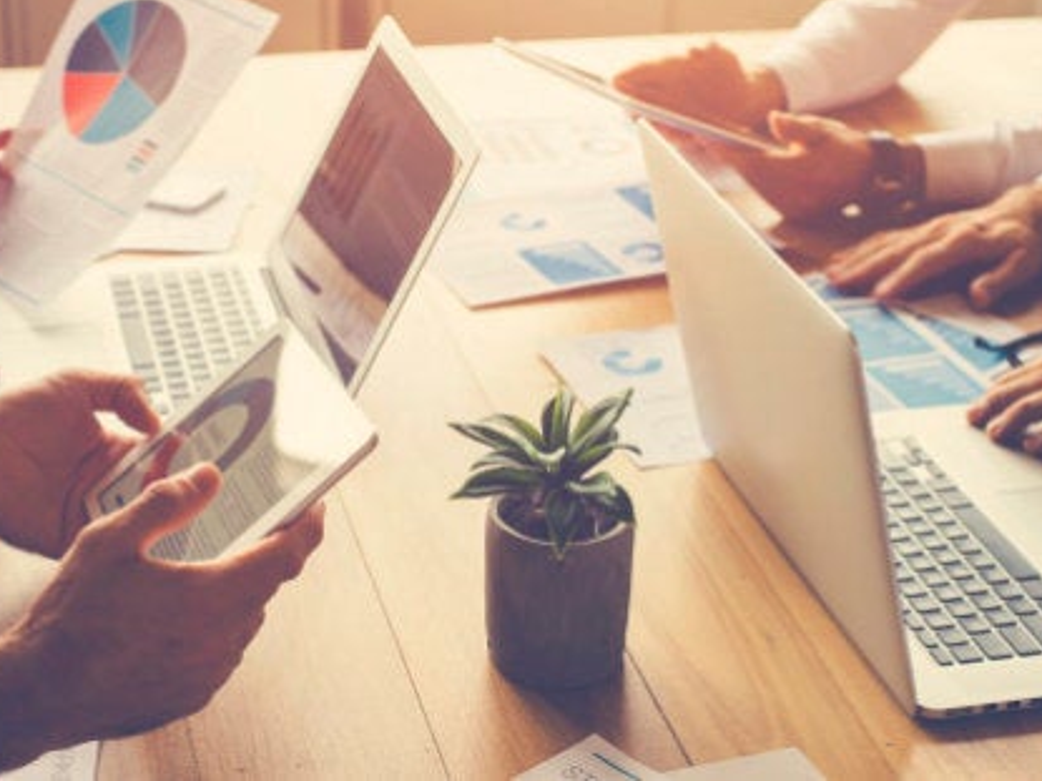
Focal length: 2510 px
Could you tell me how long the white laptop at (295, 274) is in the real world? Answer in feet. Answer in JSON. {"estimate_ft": 1.2}
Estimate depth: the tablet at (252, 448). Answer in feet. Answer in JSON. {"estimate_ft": 4.8}
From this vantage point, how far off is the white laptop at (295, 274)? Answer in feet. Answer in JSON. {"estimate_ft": 5.8}
